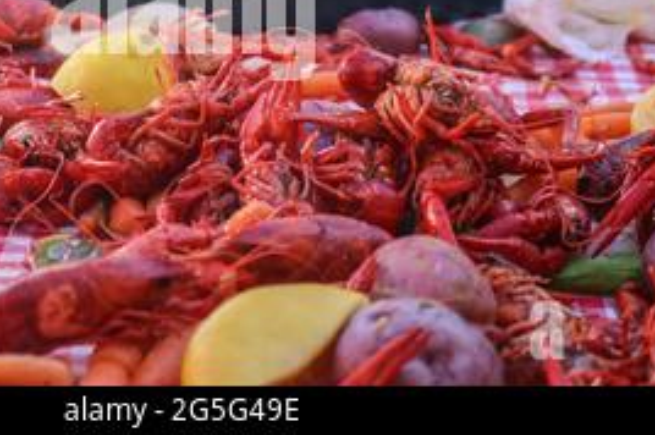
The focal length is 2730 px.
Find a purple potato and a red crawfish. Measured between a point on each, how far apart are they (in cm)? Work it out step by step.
Purple potato: at (438, 355), depth ≈ 88.9 cm
Red crawfish: at (167, 279), depth ≈ 94.4 cm
Gap in the image plane ≈ 9.1 cm
Depth gap = 94.4 − 88.9 = 5.5 cm
Straight-line distance = √(gap in the image plane² + depth gap²) = √(9.1² + 5.5²) = 10.6 cm
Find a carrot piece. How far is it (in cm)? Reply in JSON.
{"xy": [1, 370], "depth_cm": 91.2}
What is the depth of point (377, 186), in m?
1.043
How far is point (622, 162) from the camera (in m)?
1.094
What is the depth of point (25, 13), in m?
1.310
